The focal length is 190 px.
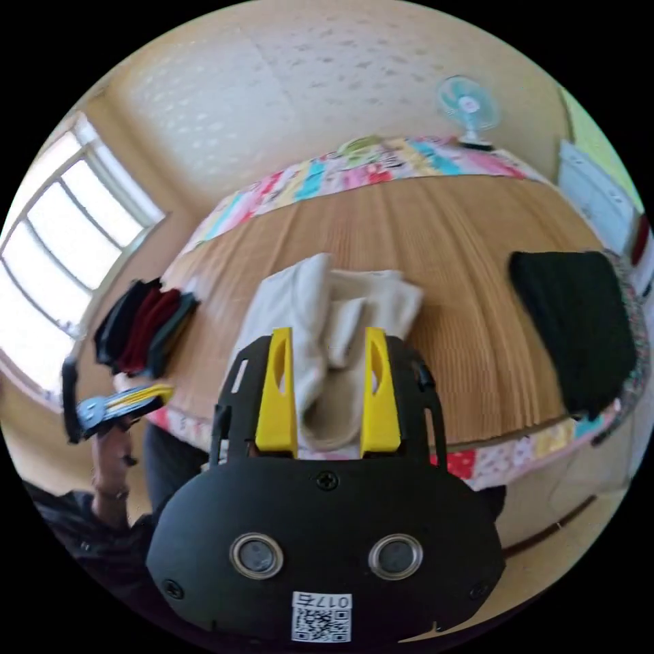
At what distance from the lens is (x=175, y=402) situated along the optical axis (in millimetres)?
388

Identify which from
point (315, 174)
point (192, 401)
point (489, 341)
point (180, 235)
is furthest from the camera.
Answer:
point (180, 235)

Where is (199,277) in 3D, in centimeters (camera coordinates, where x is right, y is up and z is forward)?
(-52.7, 22.8, 67.4)

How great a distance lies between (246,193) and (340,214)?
3.458 feet

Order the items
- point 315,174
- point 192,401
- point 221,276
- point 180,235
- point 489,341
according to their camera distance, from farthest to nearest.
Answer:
point 180,235 → point 315,174 → point 221,276 → point 192,401 → point 489,341

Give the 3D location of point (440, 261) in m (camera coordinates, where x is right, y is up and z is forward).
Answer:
(0.235, 0.147, 0.338)

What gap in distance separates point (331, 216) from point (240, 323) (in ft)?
1.397

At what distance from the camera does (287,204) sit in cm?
70.1

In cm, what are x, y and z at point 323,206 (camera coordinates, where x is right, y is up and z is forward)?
(-1.2, 44.9, 59.4)

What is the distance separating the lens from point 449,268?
0.324m

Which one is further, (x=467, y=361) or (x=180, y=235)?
(x=180, y=235)

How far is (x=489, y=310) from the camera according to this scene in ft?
0.855

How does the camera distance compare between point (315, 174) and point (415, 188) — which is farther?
point (315, 174)

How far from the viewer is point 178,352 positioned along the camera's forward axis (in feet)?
1.584

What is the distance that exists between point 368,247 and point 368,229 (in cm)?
7.5

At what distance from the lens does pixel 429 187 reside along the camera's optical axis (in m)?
0.473

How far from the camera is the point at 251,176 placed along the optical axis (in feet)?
3.790

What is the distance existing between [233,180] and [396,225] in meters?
1.553

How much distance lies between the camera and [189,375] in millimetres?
416

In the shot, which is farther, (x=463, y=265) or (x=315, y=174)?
(x=315, y=174)

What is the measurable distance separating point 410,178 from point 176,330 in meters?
0.972

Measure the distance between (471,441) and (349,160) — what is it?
1.249 meters

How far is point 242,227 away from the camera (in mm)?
762
